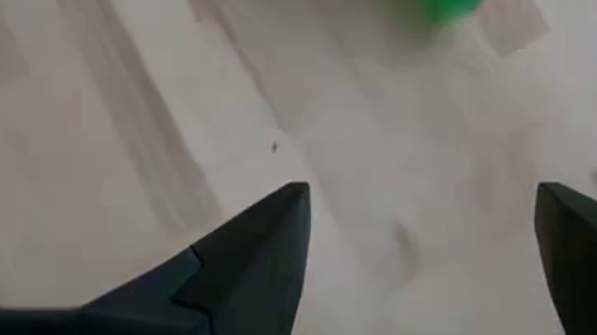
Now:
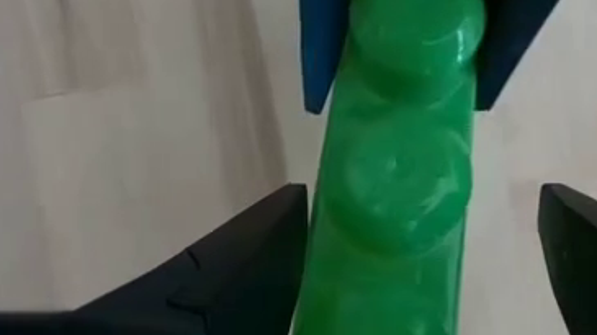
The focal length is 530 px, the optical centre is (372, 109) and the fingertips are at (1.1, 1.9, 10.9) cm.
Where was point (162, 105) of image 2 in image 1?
[52, 93]
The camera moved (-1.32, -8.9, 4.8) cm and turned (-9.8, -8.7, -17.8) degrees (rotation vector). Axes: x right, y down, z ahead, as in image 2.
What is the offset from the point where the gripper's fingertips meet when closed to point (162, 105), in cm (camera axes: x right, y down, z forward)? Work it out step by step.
In image 1: (52, 93)
Lens distortion: small
Without the rotation = (52, 93) rotated by (9.8, 8.7, 17.8) degrees = (176, -75)
Disparity in y = -75 − 105 = -180 px
Pixels from centre = -75 − 109 = -184 px
Depth = (focal length × move down − pixels from centre × move ahead) / disparity = (530 × (-8.9) − (-184) × 4.8) / (-180) = (-4717 − (-883.2)) / (-180) = -3833.8 / (-180) = 21.3 cm
Right of the camera = (x − centre x) × depth / focal length = (162 − 372) × 21.3 / 530 = -8.4 cm
Down from the camera = (y − centre y) × depth / focal length = (105 − 109) × 21.3 / 530 = -0.2 cm
From the fingertips = (right, down, depth) − fingertips = (-8.4, -0.2, 21.3) − (1.1, 1.9, 10.9) = (-9.5, -2.1, 10.4) cm
Would closing now pinch that exact spot? no
